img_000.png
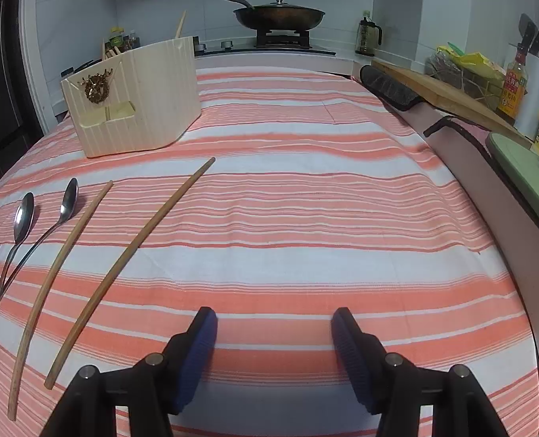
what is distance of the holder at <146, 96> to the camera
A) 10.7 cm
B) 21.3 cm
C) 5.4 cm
B)
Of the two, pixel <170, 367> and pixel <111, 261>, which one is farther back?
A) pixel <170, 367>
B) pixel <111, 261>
B)
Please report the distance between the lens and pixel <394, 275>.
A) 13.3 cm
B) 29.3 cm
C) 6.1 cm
A)
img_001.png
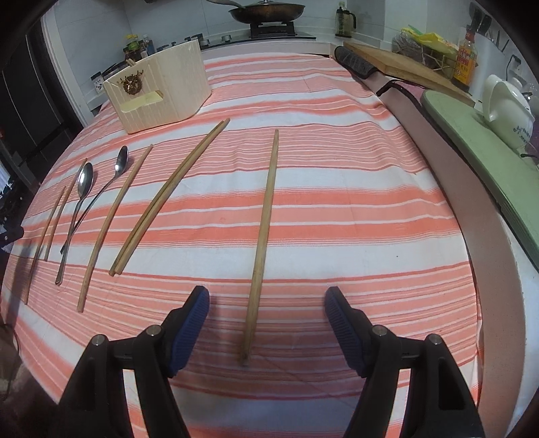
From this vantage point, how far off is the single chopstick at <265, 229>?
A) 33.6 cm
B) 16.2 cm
B)
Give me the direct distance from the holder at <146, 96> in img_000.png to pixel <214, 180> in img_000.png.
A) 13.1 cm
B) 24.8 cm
A)
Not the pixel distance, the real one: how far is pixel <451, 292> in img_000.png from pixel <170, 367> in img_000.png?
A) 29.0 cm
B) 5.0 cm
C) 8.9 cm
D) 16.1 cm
D)
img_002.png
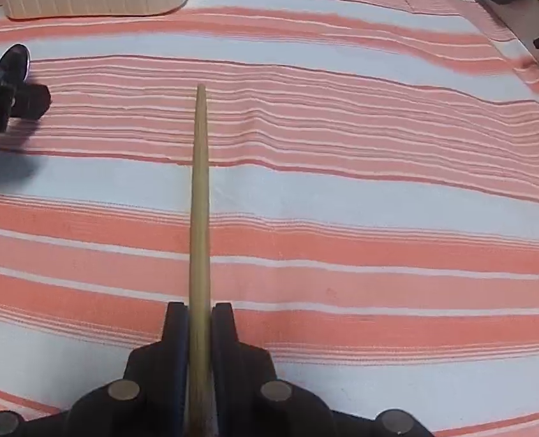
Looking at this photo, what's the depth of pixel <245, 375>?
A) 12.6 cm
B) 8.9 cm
B)
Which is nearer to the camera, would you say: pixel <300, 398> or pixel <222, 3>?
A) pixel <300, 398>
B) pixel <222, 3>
A)
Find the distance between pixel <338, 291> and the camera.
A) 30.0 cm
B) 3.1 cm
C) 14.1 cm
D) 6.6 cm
C)
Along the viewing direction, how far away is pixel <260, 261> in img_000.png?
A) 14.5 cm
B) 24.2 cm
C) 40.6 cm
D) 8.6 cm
A)
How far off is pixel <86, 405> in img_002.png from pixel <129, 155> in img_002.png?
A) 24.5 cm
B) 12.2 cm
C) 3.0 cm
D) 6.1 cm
B)
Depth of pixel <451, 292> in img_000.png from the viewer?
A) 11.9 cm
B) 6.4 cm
A)
